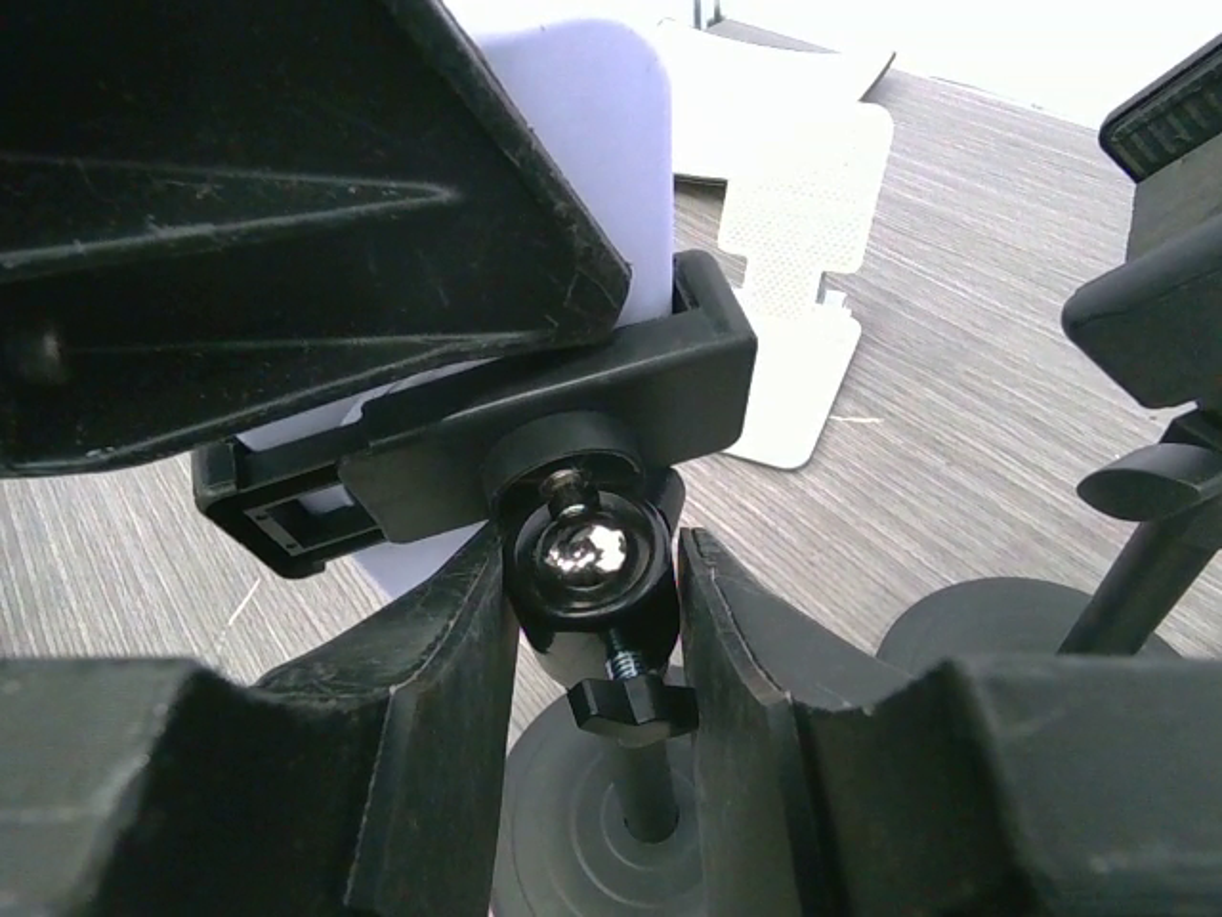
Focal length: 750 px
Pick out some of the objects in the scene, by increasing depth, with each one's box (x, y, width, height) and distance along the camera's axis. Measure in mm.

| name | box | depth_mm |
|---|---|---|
| white plastic stand | [242, 0, 432, 596] | 92 |
| white plastic stand | [720, 103, 174, 367] | 326 |

